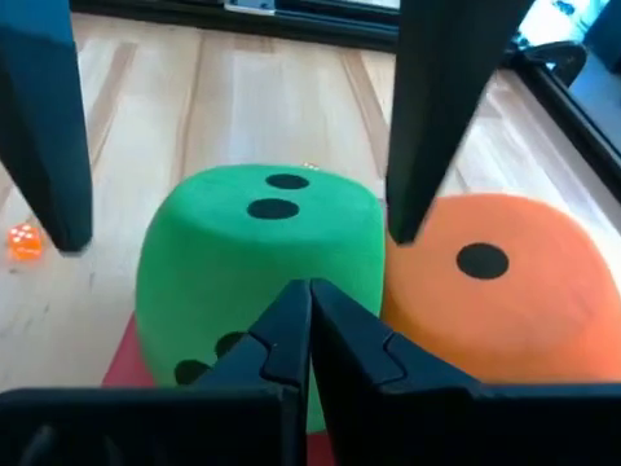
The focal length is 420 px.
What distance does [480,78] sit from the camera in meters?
0.087

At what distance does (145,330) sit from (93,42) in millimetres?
333

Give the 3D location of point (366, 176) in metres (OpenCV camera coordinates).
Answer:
(0.041, -0.042, 0.317)

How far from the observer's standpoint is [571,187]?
1.197 ft

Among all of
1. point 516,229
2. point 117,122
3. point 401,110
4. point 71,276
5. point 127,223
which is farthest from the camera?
point 117,122

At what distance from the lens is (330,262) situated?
0.399ft

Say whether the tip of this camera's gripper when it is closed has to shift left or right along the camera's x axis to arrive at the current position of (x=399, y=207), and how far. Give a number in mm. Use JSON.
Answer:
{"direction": "right", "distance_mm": 19}

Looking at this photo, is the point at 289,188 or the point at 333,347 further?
the point at 289,188

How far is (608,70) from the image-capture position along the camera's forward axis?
287.0 centimetres

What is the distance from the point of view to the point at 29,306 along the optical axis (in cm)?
19.7

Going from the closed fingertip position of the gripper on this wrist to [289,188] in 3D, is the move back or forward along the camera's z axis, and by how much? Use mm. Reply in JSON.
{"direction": "forward", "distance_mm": 38}

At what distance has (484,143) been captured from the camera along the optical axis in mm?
381

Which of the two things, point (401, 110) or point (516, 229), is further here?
point (516, 229)

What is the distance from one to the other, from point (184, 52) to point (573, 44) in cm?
41.0

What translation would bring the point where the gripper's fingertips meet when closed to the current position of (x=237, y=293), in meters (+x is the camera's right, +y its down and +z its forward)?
(-0.023, -0.001, 0.012)

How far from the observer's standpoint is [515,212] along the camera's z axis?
0.174m

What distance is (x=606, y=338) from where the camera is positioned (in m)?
0.138

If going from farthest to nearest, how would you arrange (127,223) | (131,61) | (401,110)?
(131,61)
(127,223)
(401,110)

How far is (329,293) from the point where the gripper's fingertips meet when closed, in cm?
1.5

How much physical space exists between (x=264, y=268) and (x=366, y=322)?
47mm

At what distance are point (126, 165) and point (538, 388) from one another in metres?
0.281

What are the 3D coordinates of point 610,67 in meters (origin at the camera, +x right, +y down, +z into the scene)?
(1.941, -1.073, 2.876)

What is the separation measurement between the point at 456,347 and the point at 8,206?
0.807 feet

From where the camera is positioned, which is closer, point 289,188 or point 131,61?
point 289,188

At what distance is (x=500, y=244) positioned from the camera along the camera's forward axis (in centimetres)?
16.3

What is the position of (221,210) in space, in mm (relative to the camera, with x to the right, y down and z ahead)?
(-28, -7, 132)

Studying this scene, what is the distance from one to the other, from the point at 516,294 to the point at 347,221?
0.213ft
